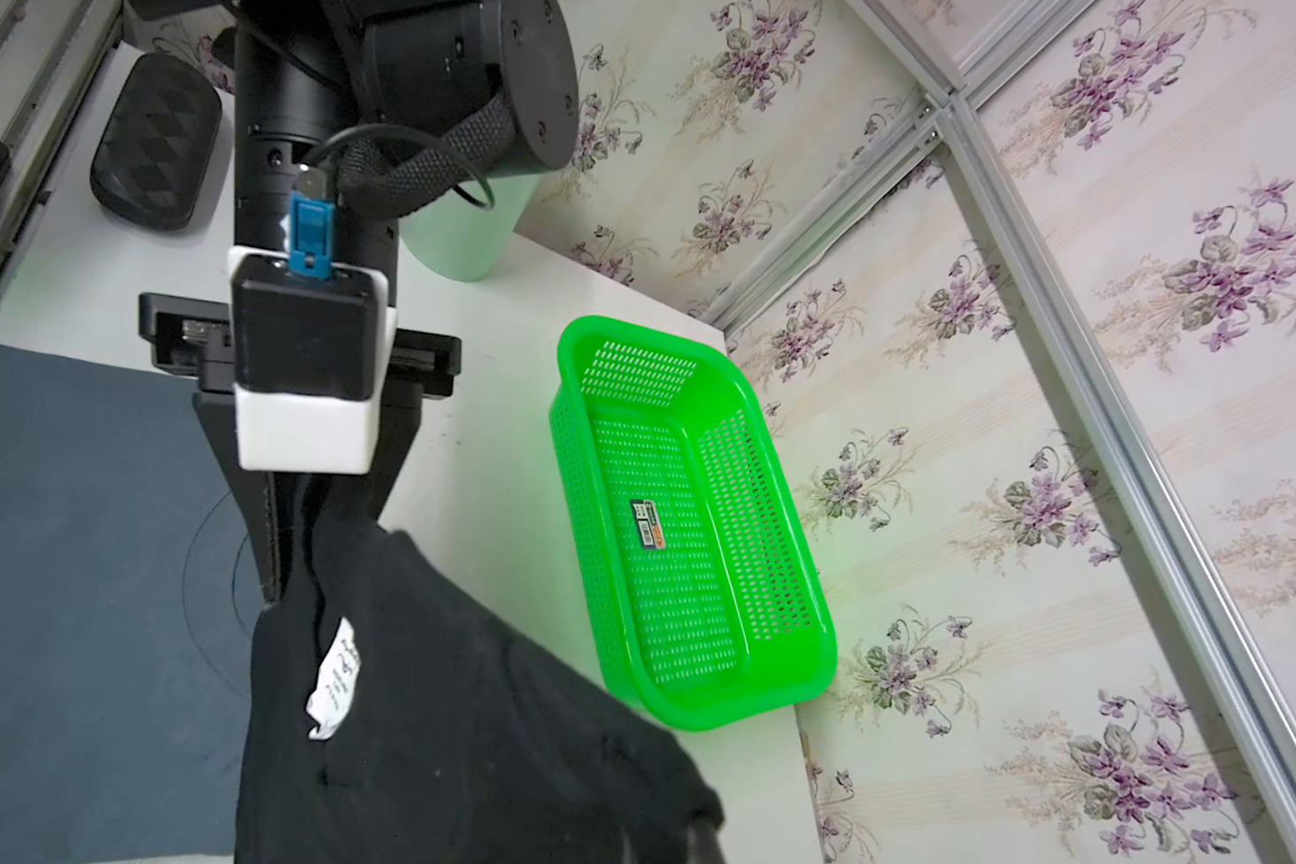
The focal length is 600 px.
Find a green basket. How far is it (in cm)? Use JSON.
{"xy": [714, 634], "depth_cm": 64.8}
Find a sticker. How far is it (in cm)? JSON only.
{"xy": [340, 668], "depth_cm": 16.4}
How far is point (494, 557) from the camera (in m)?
0.530
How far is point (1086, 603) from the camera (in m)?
0.519
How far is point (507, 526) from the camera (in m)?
0.551
